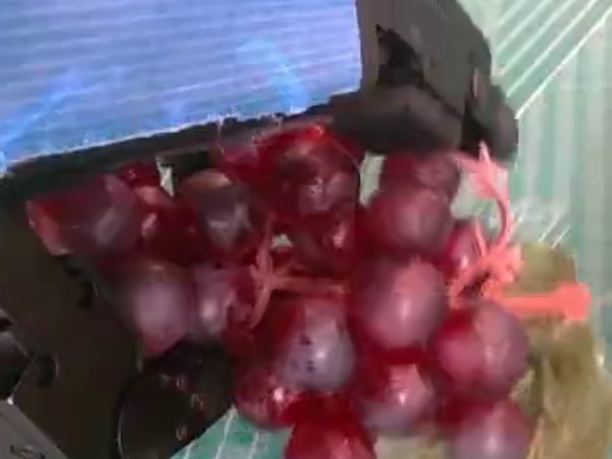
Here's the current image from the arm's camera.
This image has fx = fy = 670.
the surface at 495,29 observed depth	27 cm.
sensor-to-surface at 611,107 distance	22 cm.
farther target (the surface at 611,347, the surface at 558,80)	The surface at 558,80.
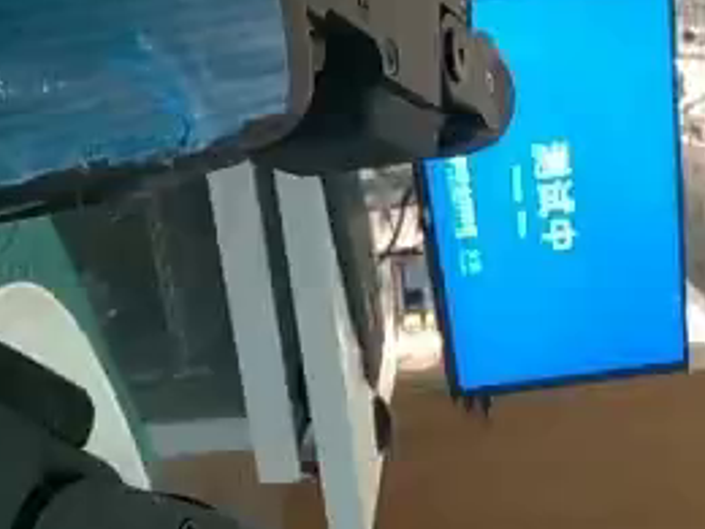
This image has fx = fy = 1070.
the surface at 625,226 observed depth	117 cm.
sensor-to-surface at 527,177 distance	116 cm.
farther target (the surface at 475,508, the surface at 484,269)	The surface at 475,508.
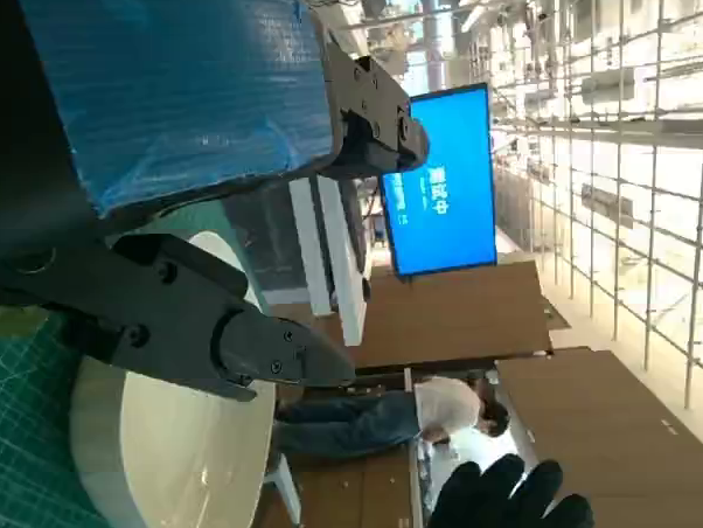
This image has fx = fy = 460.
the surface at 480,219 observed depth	118 cm.
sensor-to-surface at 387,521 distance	178 cm.
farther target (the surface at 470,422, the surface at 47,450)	The surface at 470,422.
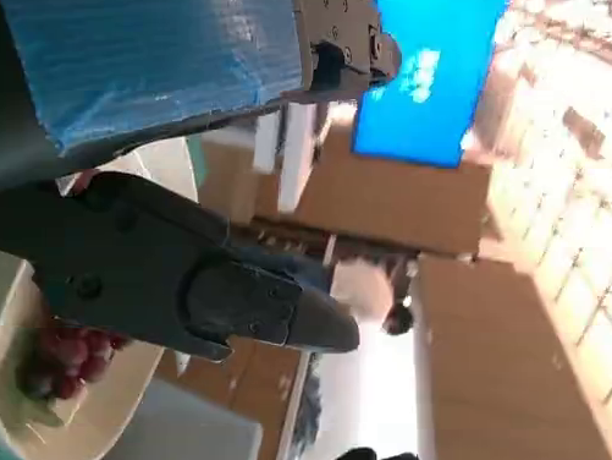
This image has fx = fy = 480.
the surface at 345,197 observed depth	268 cm.
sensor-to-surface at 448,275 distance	235 cm.
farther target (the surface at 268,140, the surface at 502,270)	The surface at 502,270.
